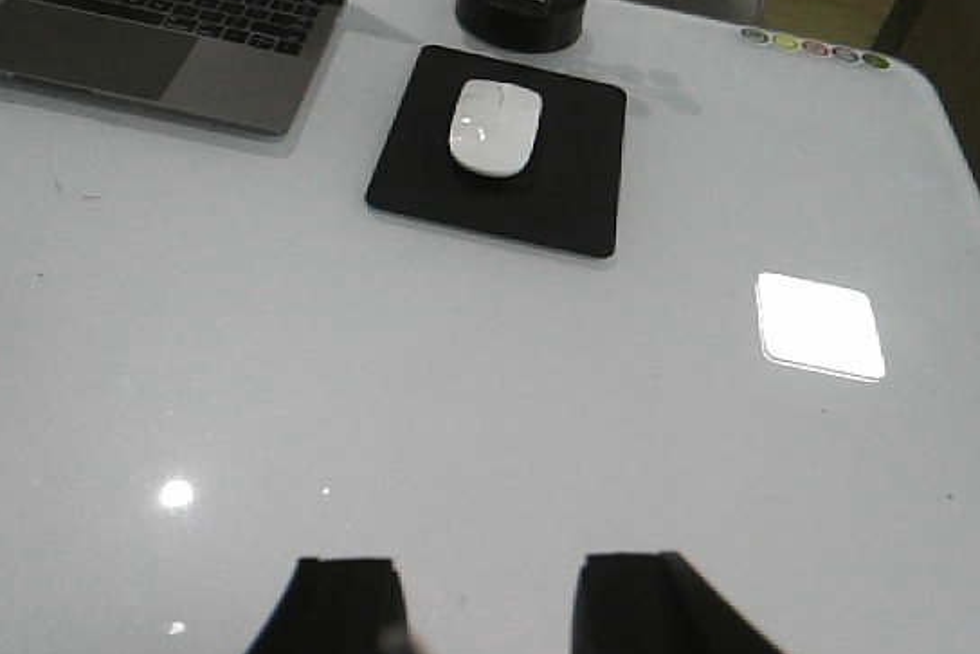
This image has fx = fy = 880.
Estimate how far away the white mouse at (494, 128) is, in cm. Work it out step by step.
True size ≈ 5.8 cm
Endpoints: (452, 118), (534, 138)
Apparent size = √((534 - 452)² + (138 - 118)²) = 84 px
Depth = focal length × true size / apparent size = 880 × 5.8 / 84 = 60.8 cm
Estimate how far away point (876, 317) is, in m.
0.57
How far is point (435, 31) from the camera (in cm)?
71.6
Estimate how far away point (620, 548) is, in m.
0.43
